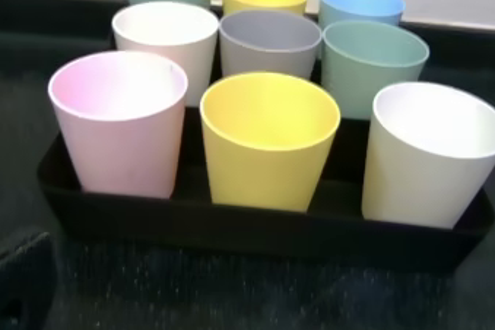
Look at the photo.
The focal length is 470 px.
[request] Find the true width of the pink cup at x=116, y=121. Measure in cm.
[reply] 6.7 centimeters
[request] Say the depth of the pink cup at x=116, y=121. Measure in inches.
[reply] 9.4 inches
